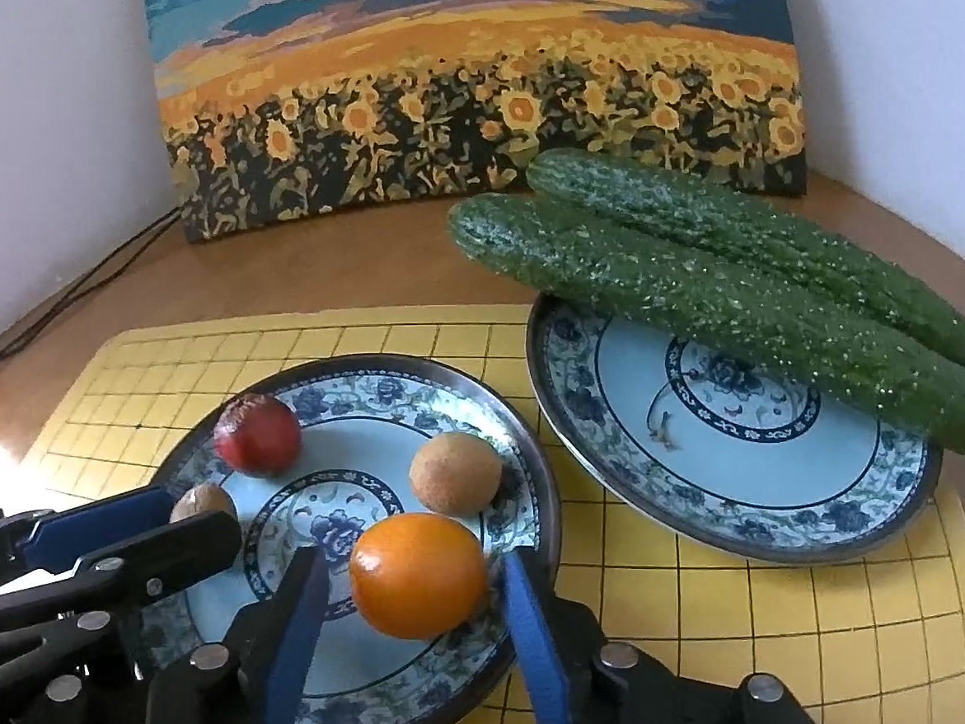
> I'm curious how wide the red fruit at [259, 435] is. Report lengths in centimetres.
3.0 centimetres
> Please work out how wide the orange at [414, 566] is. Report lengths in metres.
0.033 metres
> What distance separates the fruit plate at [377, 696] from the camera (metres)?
0.122 metres
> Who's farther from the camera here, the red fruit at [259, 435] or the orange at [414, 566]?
The red fruit
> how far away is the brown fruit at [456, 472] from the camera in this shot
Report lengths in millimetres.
141 millimetres
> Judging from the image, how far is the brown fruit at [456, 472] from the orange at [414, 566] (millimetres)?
34 millimetres
